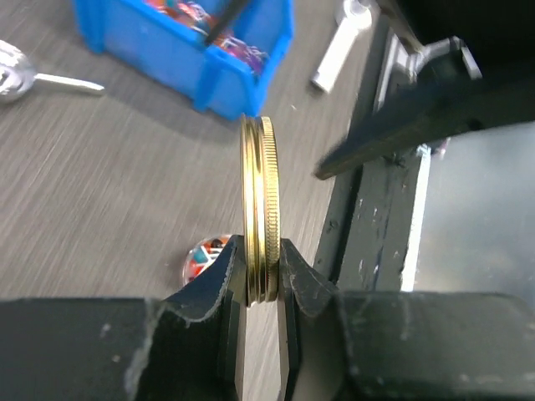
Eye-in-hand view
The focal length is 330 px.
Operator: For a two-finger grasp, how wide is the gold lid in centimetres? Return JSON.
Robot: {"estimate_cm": 1.1}
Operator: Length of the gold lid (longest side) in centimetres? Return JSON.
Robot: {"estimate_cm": 6.7}
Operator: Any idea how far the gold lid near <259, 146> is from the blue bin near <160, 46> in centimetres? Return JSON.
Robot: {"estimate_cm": 29.3}
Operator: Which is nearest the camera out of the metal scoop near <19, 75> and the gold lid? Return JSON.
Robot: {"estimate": "gold lid"}
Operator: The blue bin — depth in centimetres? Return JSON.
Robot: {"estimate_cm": 34.4}
